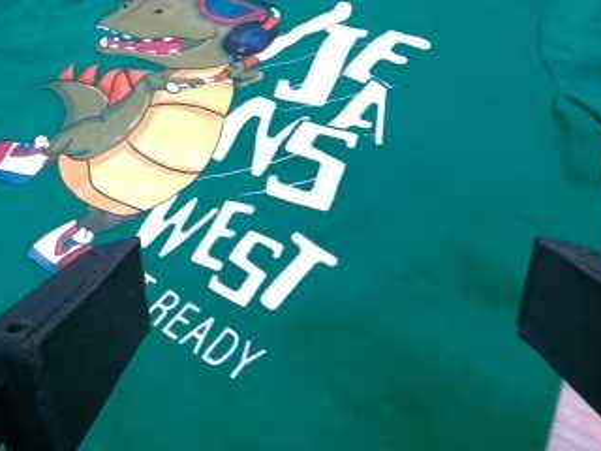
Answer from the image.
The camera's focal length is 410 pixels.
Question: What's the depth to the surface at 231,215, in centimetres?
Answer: 16.3 centimetres

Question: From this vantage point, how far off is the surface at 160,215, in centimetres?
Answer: 16.5 centimetres

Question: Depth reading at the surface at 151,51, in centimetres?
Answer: 22.4 centimetres

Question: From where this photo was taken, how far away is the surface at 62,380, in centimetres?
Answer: 6.1 centimetres

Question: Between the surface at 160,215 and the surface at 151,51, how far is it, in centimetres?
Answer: 11.2 centimetres

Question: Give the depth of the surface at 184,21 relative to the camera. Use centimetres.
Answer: 23.9 centimetres

